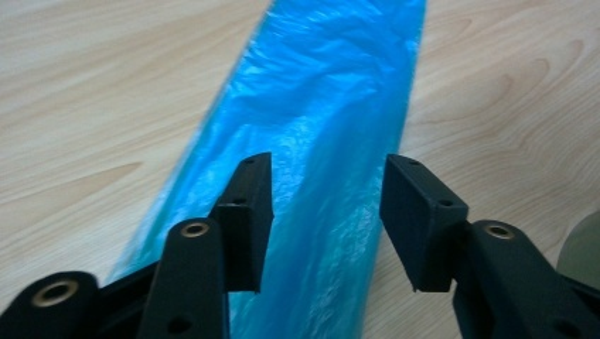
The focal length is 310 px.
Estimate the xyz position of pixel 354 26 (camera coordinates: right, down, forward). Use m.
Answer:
(0.042, -0.112, 0.238)

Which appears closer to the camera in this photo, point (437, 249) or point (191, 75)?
point (437, 249)

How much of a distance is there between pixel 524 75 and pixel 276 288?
0.232m

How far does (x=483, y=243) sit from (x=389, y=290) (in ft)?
0.293

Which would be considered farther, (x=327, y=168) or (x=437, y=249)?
(x=327, y=168)

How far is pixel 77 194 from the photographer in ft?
0.511

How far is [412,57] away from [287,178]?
0.139 metres

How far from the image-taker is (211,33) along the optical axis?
0.732 ft

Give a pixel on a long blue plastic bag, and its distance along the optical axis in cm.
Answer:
(333, 106), 19.6 cm

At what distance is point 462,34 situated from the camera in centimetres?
24.4

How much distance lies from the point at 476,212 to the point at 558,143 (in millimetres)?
85

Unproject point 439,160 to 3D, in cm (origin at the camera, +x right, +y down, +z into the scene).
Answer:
(8.3, -0.6, 18.2)

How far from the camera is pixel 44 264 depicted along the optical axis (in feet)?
0.454

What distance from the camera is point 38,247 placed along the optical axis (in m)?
0.142

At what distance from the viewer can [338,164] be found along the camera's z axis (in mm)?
174

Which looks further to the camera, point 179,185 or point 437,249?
point 179,185

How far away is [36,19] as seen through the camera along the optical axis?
0.218 metres

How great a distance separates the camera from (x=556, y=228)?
0.544 feet
